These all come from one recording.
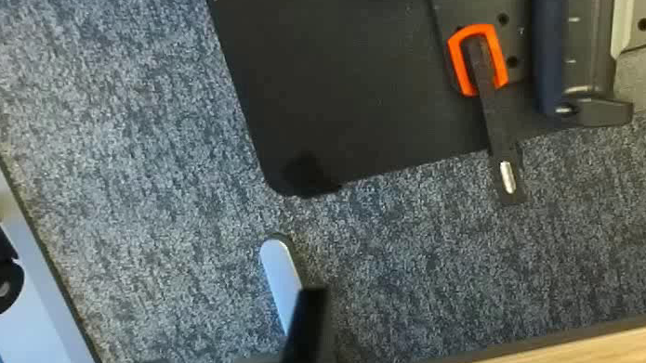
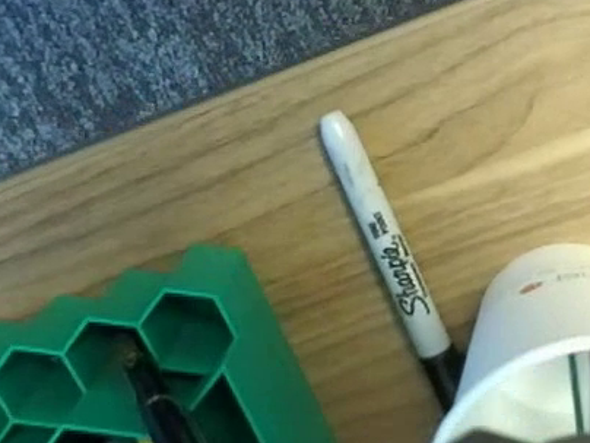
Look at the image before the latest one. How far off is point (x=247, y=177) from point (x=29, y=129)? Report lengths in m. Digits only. 0.46
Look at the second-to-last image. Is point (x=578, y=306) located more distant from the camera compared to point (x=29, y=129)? no
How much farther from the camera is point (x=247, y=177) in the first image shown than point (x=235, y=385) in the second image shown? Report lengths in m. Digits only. 1.05
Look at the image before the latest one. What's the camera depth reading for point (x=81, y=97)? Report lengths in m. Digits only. 1.42
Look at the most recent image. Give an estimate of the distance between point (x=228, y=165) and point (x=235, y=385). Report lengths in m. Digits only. 0.08
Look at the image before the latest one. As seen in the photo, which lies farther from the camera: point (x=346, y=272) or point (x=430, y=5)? point (x=346, y=272)
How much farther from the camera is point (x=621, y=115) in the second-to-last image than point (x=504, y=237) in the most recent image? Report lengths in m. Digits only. 0.07
